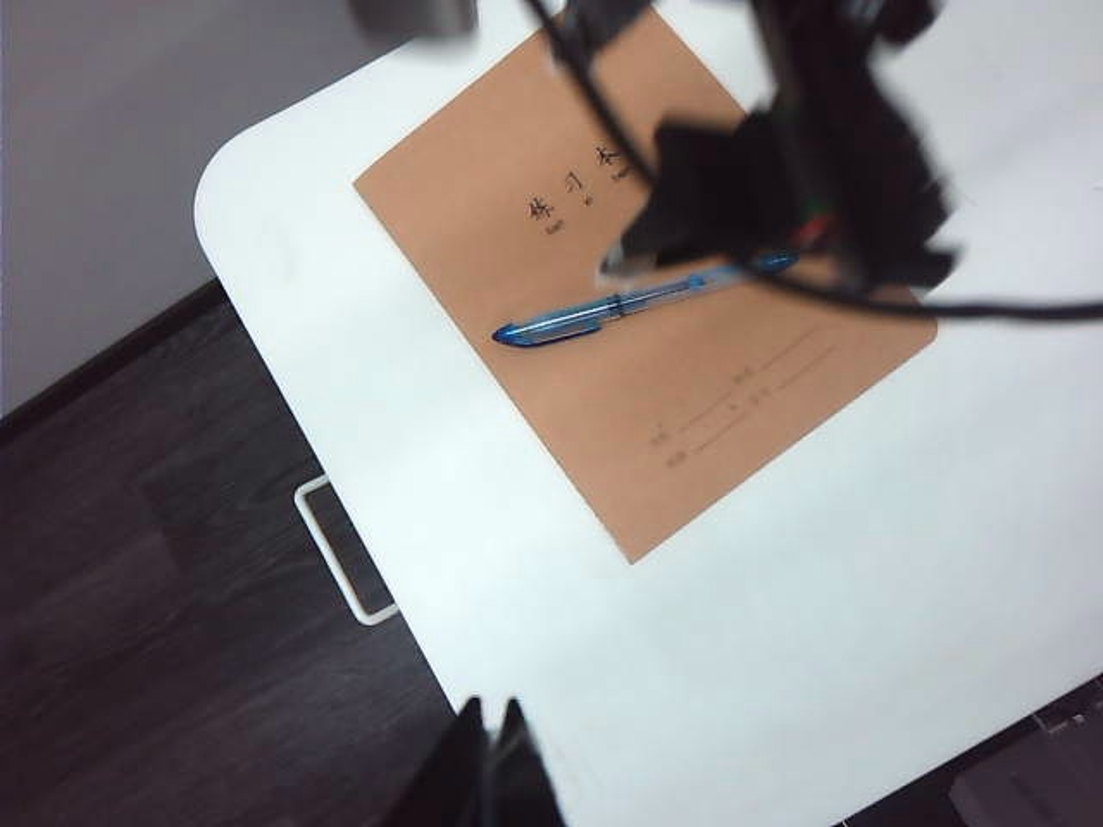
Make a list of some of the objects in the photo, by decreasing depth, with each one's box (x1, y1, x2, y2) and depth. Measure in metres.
brown paper notebook: [355, 12, 936, 562]; 0.413 m
blue pen: [493, 252, 798, 348]; 0.389 m

